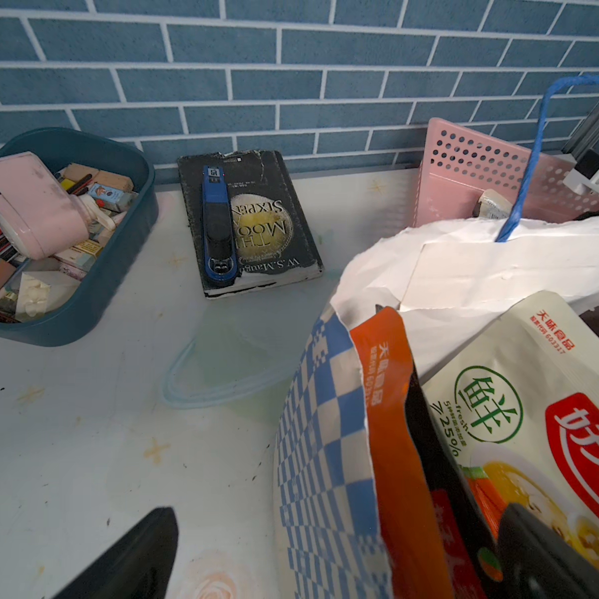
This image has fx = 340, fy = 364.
Tell me the width of the black book in the real world.
14.5 cm

